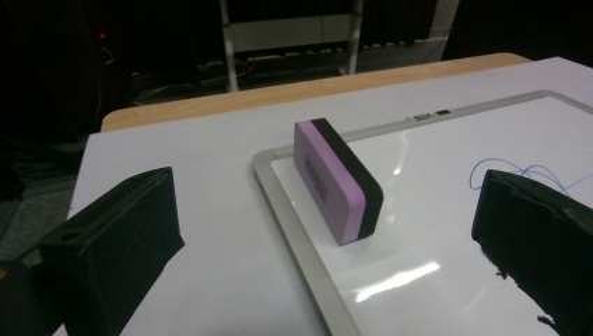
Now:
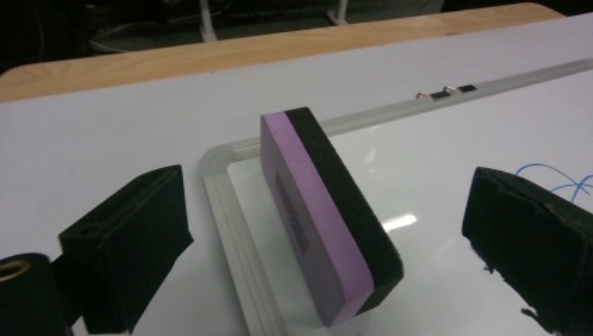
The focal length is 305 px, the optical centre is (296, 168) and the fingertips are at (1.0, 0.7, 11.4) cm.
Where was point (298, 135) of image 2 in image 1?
[319, 131]
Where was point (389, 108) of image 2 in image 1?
[384, 126]
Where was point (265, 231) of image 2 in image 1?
[297, 196]
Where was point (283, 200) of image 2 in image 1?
[310, 173]
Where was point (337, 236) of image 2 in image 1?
[344, 177]
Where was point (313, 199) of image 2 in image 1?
[331, 162]
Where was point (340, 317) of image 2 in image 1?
[347, 232]
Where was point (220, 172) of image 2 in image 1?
[266, 166]
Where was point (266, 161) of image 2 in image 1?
[298, 154]
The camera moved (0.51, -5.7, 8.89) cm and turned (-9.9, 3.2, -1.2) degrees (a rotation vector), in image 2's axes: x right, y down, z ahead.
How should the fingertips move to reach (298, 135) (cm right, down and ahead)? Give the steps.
Same point in image 1: (319, 131)
Lens distortion: small
Corrected for the turn = (319, 131) rotated by (9.9, -3.2, 1.2) degrees = (304, 76)
Disparity in y = 76 - 135 = -59 px
Pixels from centre = 76 - 168 = -92 px
Depth = (focal length × move down - pixels from centre × move ahead) / disparity = (305 × (-5.7) - (-92) × 8.89) / (-59) = (-1738.5 - (-817.88)) / (-59) = -920.62 / (-59) = 15.6 cm
Right of the camera = (x - centre x) × depth / focal length = (298 - 296) × 15.6 / 305 = 0.1 cm
Down from the camera = (y - centre y) × depth / focal length = (135 - 168) × 15.6 / 305 = -1.7 cm
From the fingertips = (right, down, depth) - fingertips = (0.1, -1.7, 15.6) - (1.0, 0.7, 11.4) = (-0.9, -2.4, 4.2) cm
Would closing now pinch that exact spot? no
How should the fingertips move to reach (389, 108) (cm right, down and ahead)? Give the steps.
Same point in image 1: (384, 126)
Lens distortion: small
Corrected for the turn = (384, 126) rotated by (9.9, -3.2, 1.2) degrees = (370, 73)
Disparity in y = 73 - 108 = -35 px
Pixels from centre = 73 - 168 = -95 px
Depth = (focal length × move down - pixels from centre × move ahead) / disparity = (305 × (-5.7) - (-95) × 8.89) / (-35) = (-1738.5 - (-844.55)) / (-35) = -893.95 / (-35) = 25.5 cm
Right of the camera = (x - centre x) × depth / focal length = (389 - 296) × 25.5 / 305 = 7.8 cm
Down from the camera = (y - centre y) × depth / focal length = (108 - 168) × 25.5 / 305 = -5.0 cm
From the fingertips = (right, down, depth) - fingertips = (7.8, -5.0, 25.5) - (1.0, 0.7, 11.4) = (6.8, -5.7, 14.1) cm
Would closing now pinch that exact spot? no
